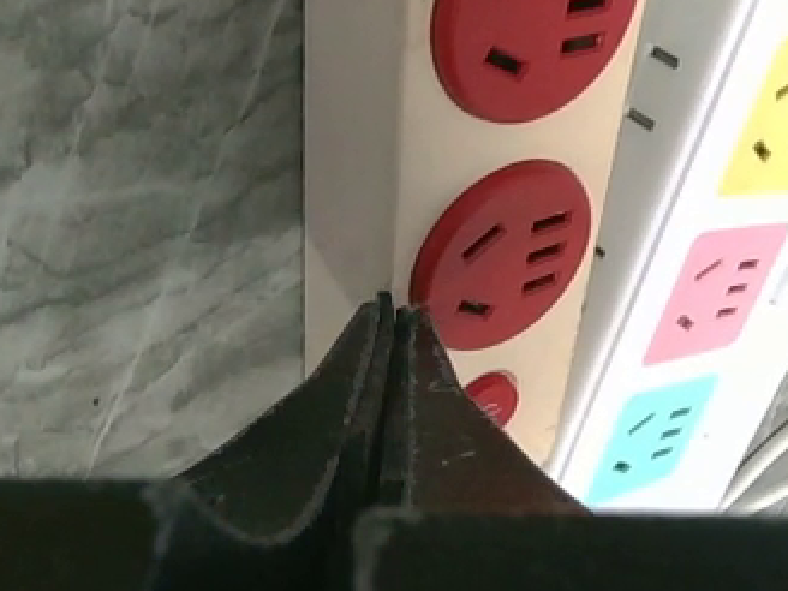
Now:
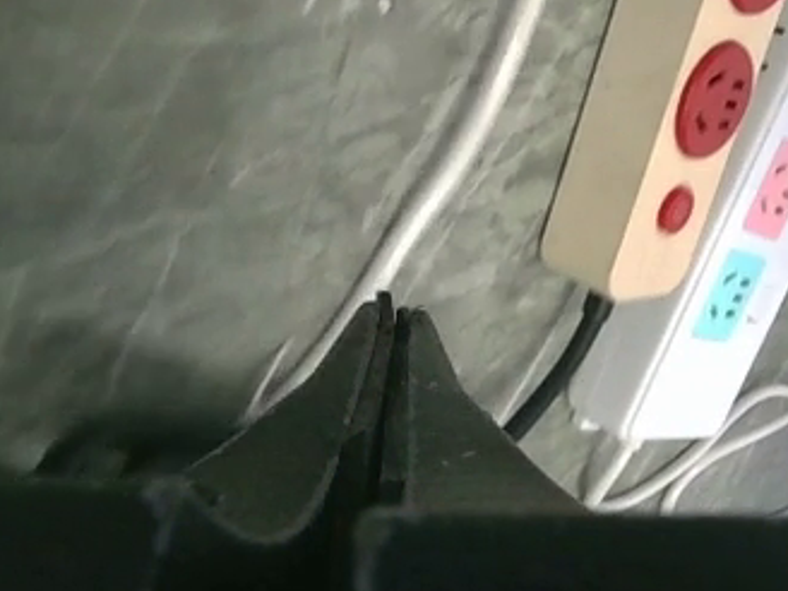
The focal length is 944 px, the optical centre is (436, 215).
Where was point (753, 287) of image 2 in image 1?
[699, 411]
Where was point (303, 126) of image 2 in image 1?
out of view
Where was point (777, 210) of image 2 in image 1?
[720, 315]
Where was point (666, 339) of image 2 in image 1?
hidden
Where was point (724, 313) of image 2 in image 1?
[647, 458]
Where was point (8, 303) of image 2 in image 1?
out of view
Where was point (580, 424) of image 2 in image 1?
hidden
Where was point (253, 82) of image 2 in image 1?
out of view
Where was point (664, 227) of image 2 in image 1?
hidden
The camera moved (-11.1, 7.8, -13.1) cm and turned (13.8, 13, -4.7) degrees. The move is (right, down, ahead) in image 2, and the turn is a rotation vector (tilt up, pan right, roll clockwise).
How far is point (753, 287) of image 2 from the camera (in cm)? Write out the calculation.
In image 1: (699, 411)
Lens distortion: small
Corrected for the turn = (699, 411) rotated by (-13.8, -13, 4.7) degrees = (463, 668)
Parallax in y = 668 - 287 = 381 px
Pixels from centre = 668 - 215 = 453 px
Depth = (focal length * move down - pixels from centre * move ahead) / parallax = (944 * 7.8 - 453 * (-13.1)) / 381 = (7363.2 - (-5934.3)) / 381 = 13297.5 / 381 = 34.9 cm
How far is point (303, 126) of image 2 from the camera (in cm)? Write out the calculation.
In image 1: out of view, so can't triangulate
Estimated depth ≈ 22.0 cm
